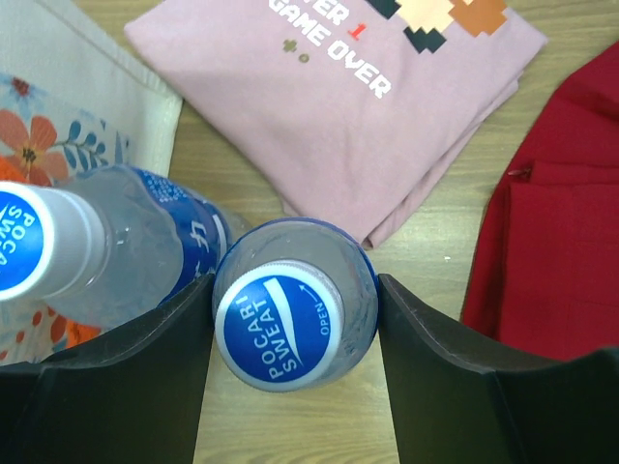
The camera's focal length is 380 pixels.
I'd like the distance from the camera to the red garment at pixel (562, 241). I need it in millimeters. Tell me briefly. Close to 255mm.
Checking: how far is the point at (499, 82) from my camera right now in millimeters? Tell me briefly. Roughly 276mm from the viewpoint.
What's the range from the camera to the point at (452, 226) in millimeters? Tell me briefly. Estimated at 289mm.
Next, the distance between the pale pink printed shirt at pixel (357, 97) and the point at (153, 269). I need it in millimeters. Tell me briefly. roughly 203mm
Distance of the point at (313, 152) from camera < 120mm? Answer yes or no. no
